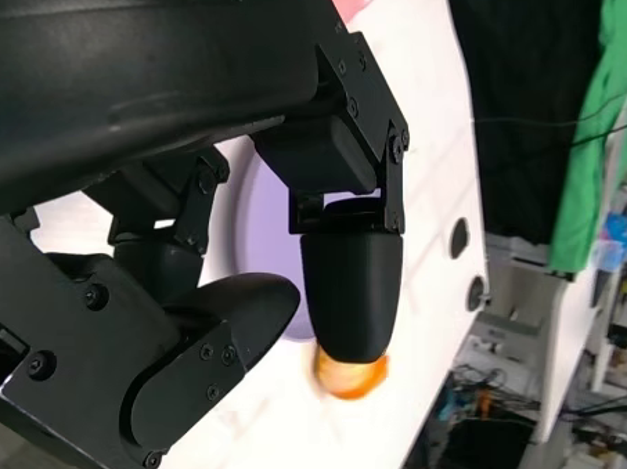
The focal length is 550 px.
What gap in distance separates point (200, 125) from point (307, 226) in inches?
2.54

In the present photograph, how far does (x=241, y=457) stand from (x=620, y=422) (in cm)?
206.4

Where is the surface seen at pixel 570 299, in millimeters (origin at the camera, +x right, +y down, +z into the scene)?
(593, 150, 1241)

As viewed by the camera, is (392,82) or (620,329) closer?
(392,82)

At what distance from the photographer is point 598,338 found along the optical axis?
2.631 metres

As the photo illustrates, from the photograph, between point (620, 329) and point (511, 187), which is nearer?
point (511, 187)

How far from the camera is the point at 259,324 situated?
11.7 centimetres

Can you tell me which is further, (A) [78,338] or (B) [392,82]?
(B) [392,82]

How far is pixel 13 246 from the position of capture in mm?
68

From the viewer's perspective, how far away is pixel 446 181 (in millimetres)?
672

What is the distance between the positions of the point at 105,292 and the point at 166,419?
2.7 cm

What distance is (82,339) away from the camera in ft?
0.261

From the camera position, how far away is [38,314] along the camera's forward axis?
7.2 cm

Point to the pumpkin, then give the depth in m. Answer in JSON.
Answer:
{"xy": [348, 376], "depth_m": 0.485}

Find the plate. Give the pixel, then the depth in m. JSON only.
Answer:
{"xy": [248, 209], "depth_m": 0.357}

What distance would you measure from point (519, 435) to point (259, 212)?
2278 mm

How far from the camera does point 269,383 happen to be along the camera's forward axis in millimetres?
451

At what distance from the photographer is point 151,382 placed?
0.090 m

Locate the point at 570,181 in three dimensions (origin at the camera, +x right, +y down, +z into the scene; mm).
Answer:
(457, -93, 962)
